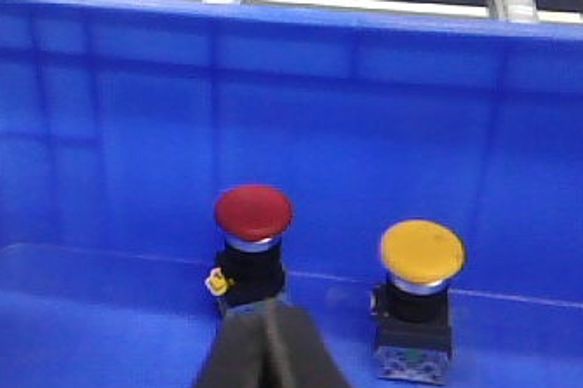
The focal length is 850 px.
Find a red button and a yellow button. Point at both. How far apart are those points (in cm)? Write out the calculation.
Red button: at (251, 213), depth ≈ 40.8 cm
Yellow button: at (422, 249), depth ≈ 38.6 cm
Difference in the image plane ≈ 7.9 cm
Depth difference = 40.8 - 38.6 = 2.2 cm
Straight-line distance = √(difference in the image plane² + depth difference²) = √(7.9² + 2.2²) = 8.2 cm
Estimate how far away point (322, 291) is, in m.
0.467
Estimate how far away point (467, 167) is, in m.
0.427
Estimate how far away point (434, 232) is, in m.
0.394
